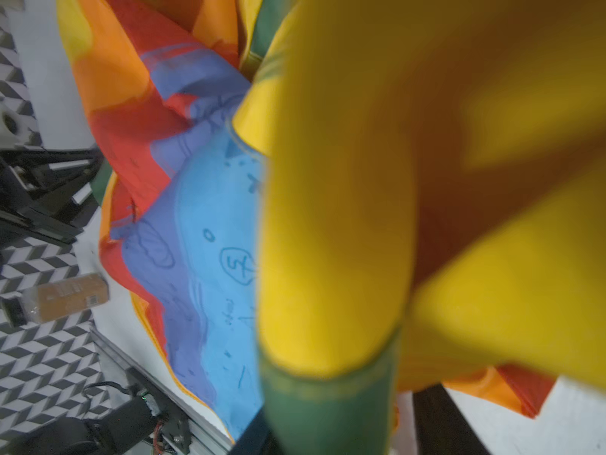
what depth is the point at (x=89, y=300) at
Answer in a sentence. In this image, the depth of the point at (x=89, y=300) is roughly 53 cm.
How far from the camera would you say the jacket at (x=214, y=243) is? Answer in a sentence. The distance from the camera to the jacket at (x=214, y=243) is 10 cm.
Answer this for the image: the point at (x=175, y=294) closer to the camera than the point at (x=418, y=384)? no
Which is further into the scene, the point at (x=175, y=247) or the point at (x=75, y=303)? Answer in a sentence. Of the point at (x=175, y=247) and the point at (x=75, y=303), the more distant from the viewpoint is the point at (x=75, y=303).
